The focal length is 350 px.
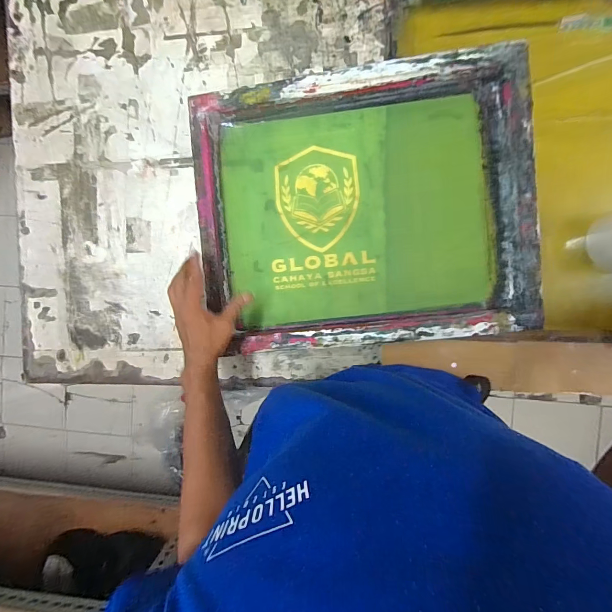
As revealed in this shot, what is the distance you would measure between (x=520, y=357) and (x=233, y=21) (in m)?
0.700

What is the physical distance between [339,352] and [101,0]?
0.696m

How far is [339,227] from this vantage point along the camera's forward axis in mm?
558

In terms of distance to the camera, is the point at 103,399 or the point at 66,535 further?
the point at 103,399

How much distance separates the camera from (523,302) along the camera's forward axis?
1.652 feet

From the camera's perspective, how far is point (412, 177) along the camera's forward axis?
0.539m

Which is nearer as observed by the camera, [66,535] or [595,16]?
[595,16]

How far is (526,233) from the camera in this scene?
494 mm

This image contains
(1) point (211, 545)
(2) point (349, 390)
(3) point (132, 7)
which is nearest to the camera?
(1) point (211, 545)

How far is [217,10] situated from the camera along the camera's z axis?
0.557 metres

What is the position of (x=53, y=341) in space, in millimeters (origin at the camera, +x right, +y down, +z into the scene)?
(-443, 62, 612)

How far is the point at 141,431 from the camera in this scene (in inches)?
56.14

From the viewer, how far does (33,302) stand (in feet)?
1.979

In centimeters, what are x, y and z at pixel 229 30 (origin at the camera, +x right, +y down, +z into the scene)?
(-12.2, -44.0, 55.8)

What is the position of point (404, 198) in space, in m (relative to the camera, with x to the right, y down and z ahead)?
(0.154, -0.169, 0.546)

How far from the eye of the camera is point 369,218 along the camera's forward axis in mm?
554

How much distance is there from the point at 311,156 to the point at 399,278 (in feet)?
0.790

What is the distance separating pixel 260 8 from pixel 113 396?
4.588ft

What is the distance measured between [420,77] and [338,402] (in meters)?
0.477

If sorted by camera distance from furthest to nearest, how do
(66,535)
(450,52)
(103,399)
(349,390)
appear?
1. (103,399)
2. (66,535)
3. (450,52)
4. (349,390)

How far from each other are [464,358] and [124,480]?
1467 mm

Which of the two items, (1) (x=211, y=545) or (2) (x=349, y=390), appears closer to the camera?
(1) (x=211, y=545)

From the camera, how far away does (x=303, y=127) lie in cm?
55.8
